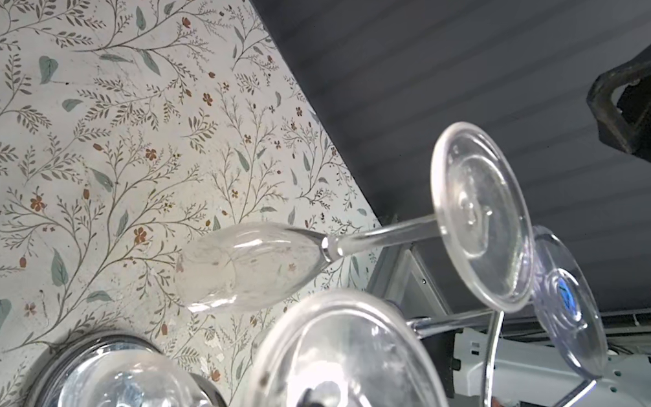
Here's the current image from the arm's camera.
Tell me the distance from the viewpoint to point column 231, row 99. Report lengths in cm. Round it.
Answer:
About 60 centimeters.
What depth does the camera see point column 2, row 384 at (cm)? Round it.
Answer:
About 30 centimeters.
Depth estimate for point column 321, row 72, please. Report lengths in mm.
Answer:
About 797 millimeters.
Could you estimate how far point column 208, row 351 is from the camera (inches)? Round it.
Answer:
About 18 inches.
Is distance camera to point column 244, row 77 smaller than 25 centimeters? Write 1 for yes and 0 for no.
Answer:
0
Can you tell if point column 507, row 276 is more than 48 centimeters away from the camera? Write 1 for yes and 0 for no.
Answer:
0
